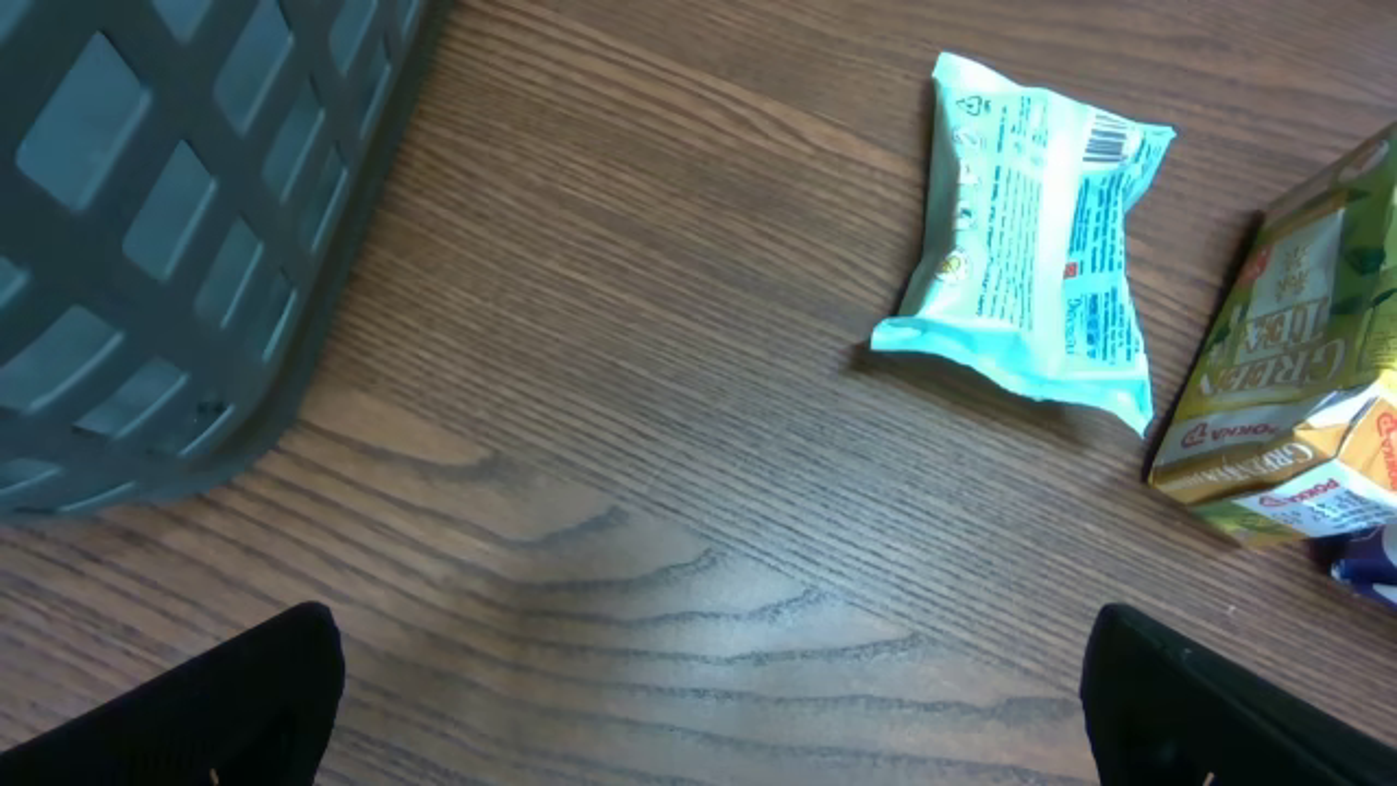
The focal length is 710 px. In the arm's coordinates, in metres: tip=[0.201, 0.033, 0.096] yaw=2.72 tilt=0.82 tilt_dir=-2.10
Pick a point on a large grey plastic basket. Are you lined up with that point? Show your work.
Large grey plastic basket: pixel (206, 112)
Going straight down, the gripper lands at: (653, 653)
Error right in the picture: about -0.086 m
Error up in the picture: about 0.087 m
Picture right, in the arm's axes = (cos(yaw), sin(yaw)) = (cos(2.72), sin(2.72)) = (-0.912, 0.409)
Picture up, in the arm's axes = (-sin(yaw), cos(yaw)) = (-0.409, -0.912)
Move = error right * picture right + error up * picture up = -0.086 * (-0.912, 0.409) + 0.087 * (-0.409, -0.912) = (0.043, -0.115) m
Goal = tip + move = (0.201, 0.033) + (0.043, -0.115) = (0.244, -0.082) m
Length of the move = sqrt(0.043^2 + (-0.115)^2) = 0.123 m
Lined up (within 0.02 m)? 0.123 >= 0.02, so no
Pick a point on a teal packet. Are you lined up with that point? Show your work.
Teal packet: pixel (1044, 164)
Going straight down, the gripper lands at: (653, 653)
Error right in the picture: about 0.124 m
Error up in the picture: about 0.153 m
Picture right, in the arm's axes = (cos(yaw), sin(yaw)) = (cos(2.72), sin(2.72)) = (-0.912, 0.409)
Picture up, in the arm's axes = (-sin(yaw), cos(yaw)) = (-0.409, -0.912)
Move = error right * picture right + error up * picture up = 0.124 * (-0.912, 0.409) + 0.153 * (-0.409, -0.912) = (-0.176, -0.089) m
Goal = tip + move = (0.201, 0.033) + (-0.176, -0.089) = (0.025, -0.056) m
Length of the move = sqrt((-0.176)^2 + (-0.089)^2) = 0.197 m
Lined up (within 0.02 m)? 0.197 >= 0.02, so no
